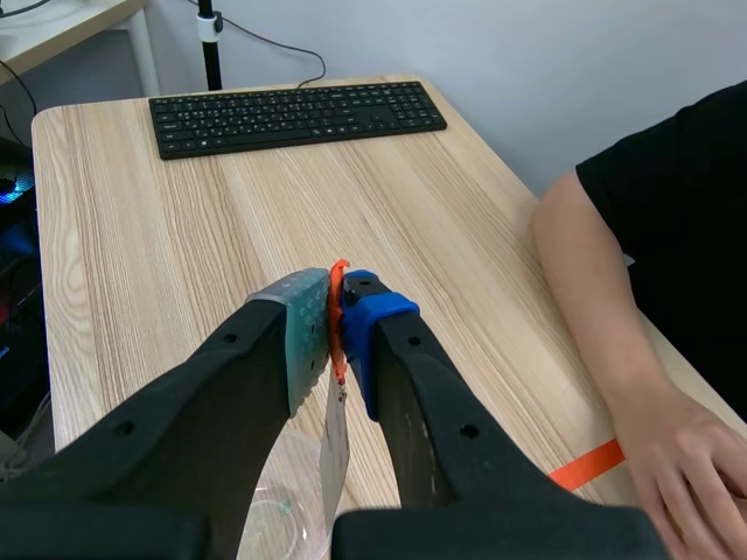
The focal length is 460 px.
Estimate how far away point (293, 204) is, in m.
0.553
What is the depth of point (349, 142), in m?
0.645
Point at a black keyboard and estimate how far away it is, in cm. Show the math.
Position in the image: (298, 114)
Opposite edges: (155, 129), (435, 106)
Apparent span = sqrt((435 - 155)^2 + (129 - 106)^2) = 281 px
Physical span: about 40.6 cm
Depth = focal length * physical span / apparent span = 460 * 40.6 / 281 = 66.5 cm
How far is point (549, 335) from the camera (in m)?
0.489
